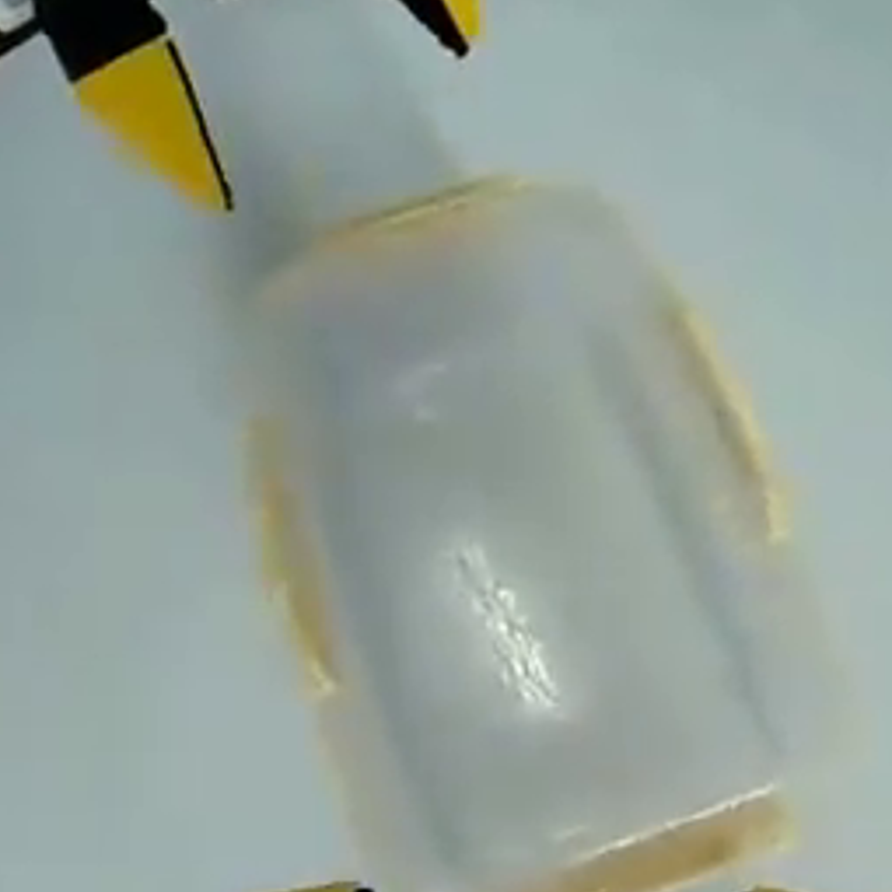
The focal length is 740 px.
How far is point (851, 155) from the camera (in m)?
0.284
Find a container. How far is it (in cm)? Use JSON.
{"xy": [522, 519], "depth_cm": 23.6}
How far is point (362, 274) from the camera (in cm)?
26.8
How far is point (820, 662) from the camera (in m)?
0.220
